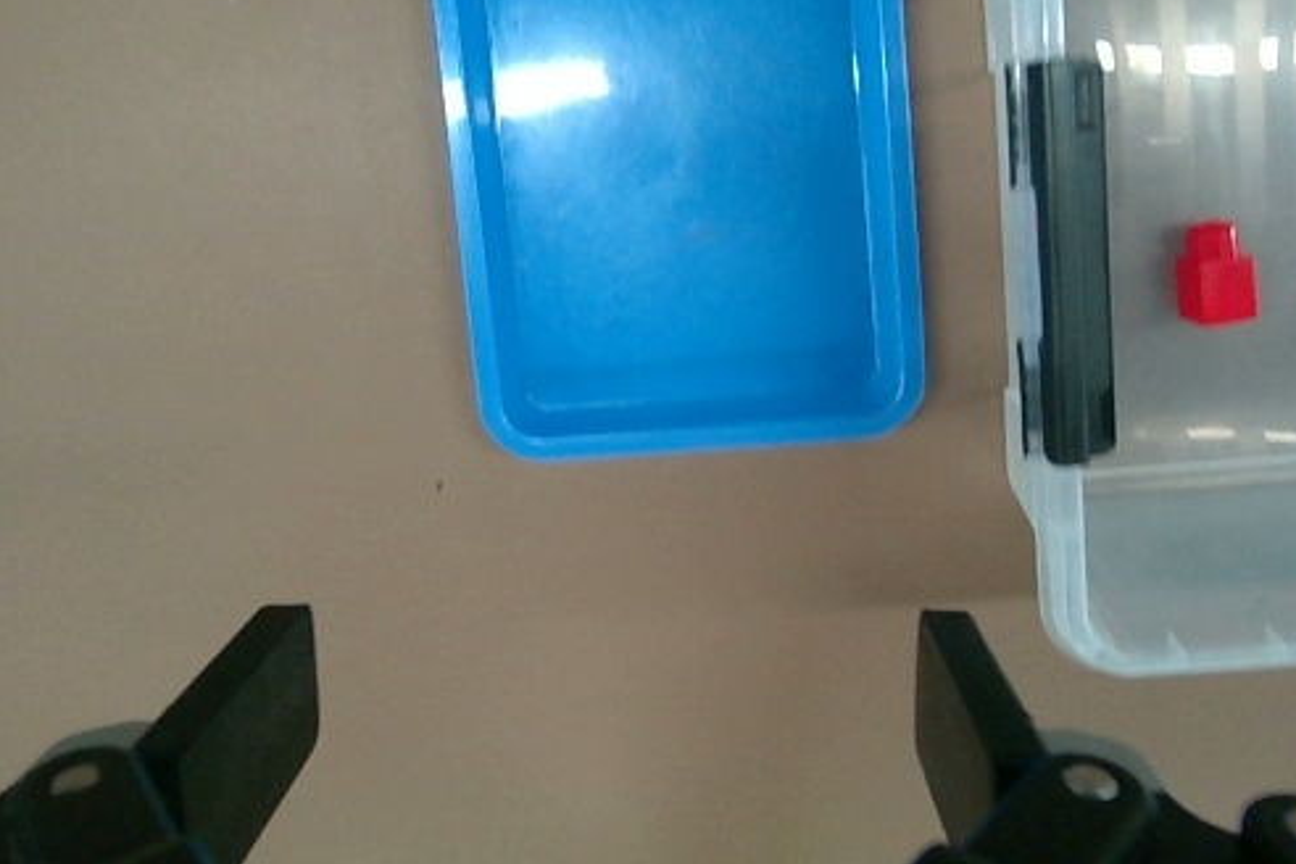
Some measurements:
Operator: which is smaller irl, the blue tray seen at (675,43) or the red block seen at (1213,275)
Robot: red block
Operator: Quick one: in the image, is the blue tray seen at (675,43) right of the red block seen at (1213,275) or left of it?
Robot: left
Operator: To reach the red block seen at (1213,275), which vertical direction in the picture must the blue tray seen at (675,43) travel?
Robot: down
